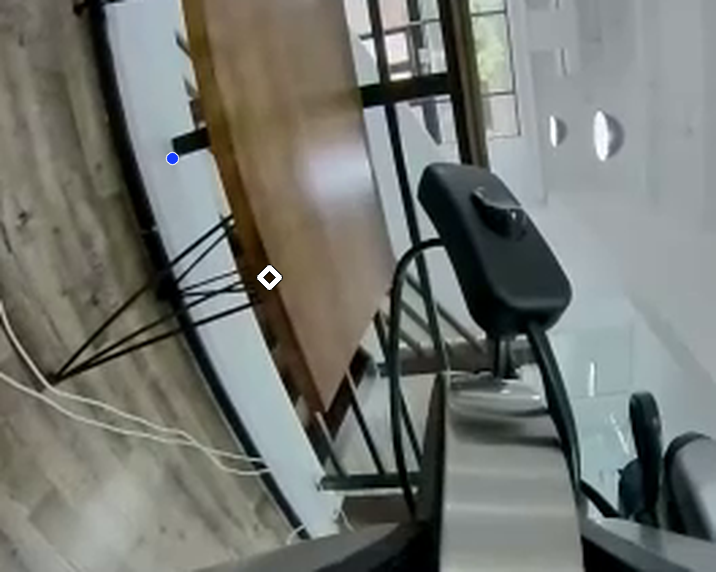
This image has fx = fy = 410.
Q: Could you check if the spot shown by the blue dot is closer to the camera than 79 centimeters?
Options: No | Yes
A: No
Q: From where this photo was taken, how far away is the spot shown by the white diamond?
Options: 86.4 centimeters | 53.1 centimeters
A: 53.1 centimeters
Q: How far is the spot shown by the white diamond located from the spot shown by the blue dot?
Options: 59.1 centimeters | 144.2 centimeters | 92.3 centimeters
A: 92.3 centimeters
